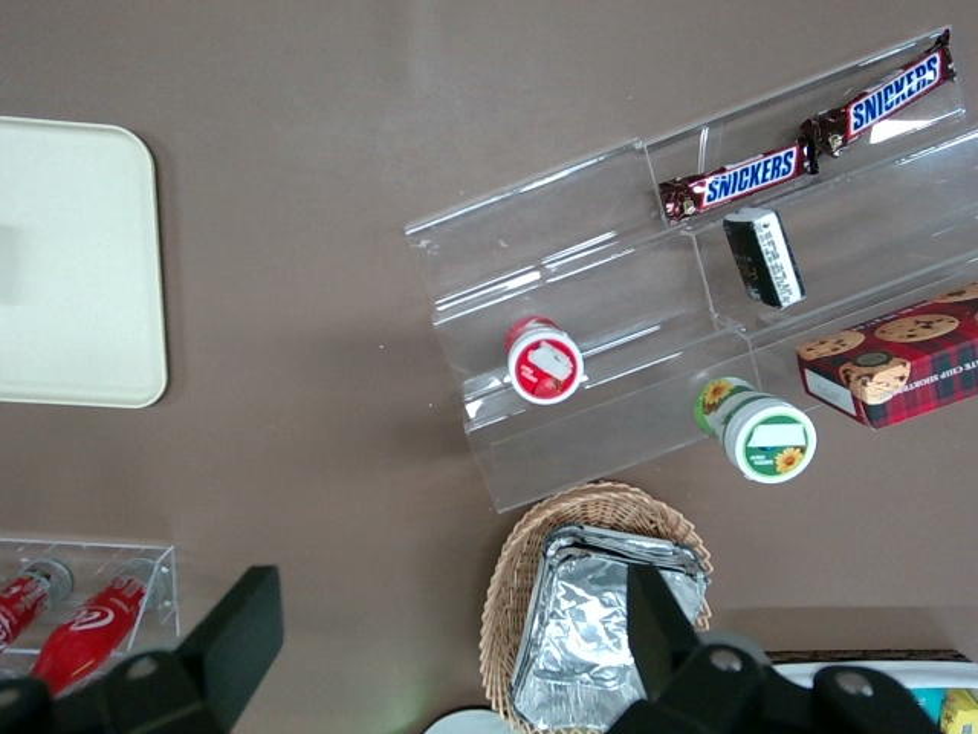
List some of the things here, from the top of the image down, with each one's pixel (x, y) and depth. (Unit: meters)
1. chocolate bar: [686, 196], 0.494 m
2. clear plastic tray: [656, 309], 0.576 m
3. white red-lidded container: [544, 366], 0.405 m
4. white sunflower-label container: [767, 438], 0.366 m
5. wicker basket: [605, 505], 0.610 m
6. silver foil package: [575, 667], 0.565 m

